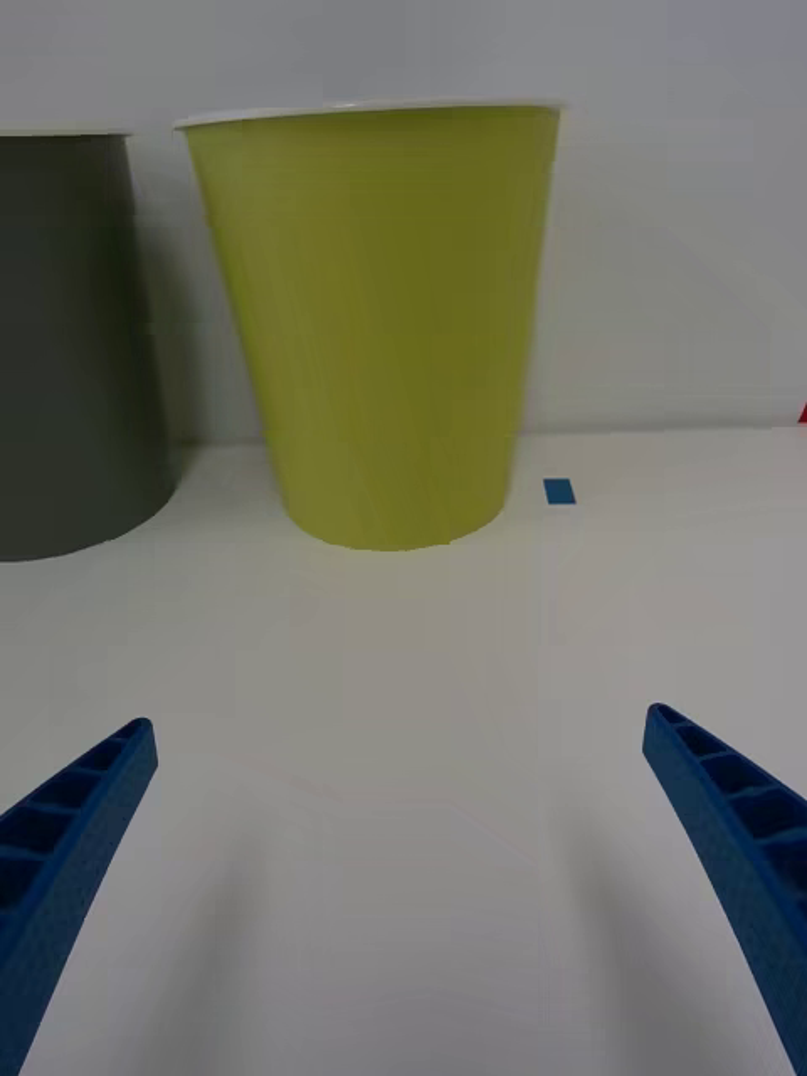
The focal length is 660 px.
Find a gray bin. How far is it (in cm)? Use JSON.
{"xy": [68, 337], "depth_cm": 36.1}
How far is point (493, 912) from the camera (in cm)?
21.3
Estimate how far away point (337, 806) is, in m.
0.251
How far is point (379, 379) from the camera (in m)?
0.342
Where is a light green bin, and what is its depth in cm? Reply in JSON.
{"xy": [384, 318], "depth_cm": 32.4}
